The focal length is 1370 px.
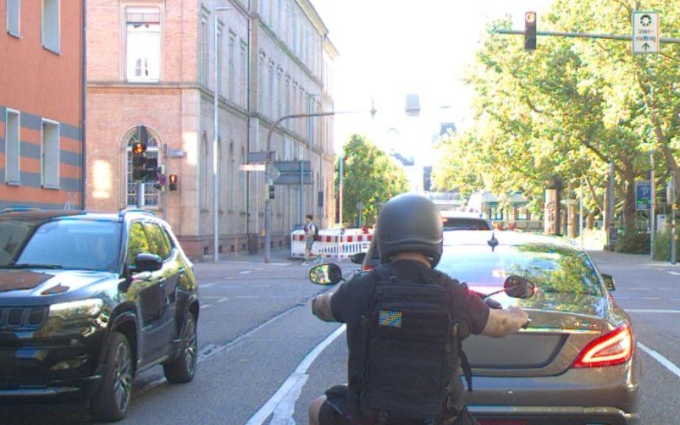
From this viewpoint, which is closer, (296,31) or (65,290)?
(65,290)

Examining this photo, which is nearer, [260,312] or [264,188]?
[260,312]

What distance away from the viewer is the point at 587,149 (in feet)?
249

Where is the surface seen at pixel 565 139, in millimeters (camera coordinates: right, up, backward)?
(11899, 3686, -71717)

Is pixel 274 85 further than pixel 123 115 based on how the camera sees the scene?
Yes

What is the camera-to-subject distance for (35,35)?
28.3m

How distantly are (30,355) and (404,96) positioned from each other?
41.8 m

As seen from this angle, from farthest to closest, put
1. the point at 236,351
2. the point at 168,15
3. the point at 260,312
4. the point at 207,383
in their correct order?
the point at 168,15
the point at 260,312
the point at 236,351
the point at 207,383

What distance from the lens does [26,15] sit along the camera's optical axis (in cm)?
2776

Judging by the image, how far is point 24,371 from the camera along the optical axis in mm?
10861

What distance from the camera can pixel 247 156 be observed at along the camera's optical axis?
60.7 meters

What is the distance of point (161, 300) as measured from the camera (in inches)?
486

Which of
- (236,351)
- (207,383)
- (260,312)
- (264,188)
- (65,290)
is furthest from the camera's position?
(264,188)

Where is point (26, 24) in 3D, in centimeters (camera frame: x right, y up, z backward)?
(-617, 356, -2788)

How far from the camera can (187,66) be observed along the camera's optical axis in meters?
48.9

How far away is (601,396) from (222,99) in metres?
46.0

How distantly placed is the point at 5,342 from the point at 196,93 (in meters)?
38.4

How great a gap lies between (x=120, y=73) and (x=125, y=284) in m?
38.5

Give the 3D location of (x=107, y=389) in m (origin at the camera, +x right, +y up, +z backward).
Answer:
(-1.83, -1.34, -11.06)

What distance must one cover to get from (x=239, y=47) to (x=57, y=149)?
28845mm

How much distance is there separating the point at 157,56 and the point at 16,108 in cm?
2274

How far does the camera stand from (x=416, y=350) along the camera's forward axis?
484 cm

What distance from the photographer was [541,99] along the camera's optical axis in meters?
71.6
